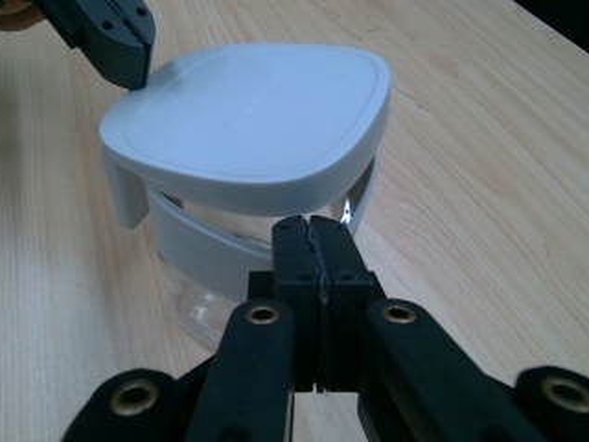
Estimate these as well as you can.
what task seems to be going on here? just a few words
opening or closing a container's lid
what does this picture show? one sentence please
a black robot gripper is in front of a clear container with a pale grey-white lid sitting askew on a light wooden surface, with another black gripper tip touching the lid at the upper left.
Can you tell me which is farther away, pixel 153,341 or pixel 190,133?
pixel 153,341
Compute the depth of the tilted white lid @ 253,118 in camera coordinates. [centimeters]
11.8 centimeters
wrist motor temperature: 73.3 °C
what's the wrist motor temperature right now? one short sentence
the wrist motor is at 73.3 °c.
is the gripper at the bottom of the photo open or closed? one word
closed
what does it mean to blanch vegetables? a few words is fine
briefly boil, then chill in ice water
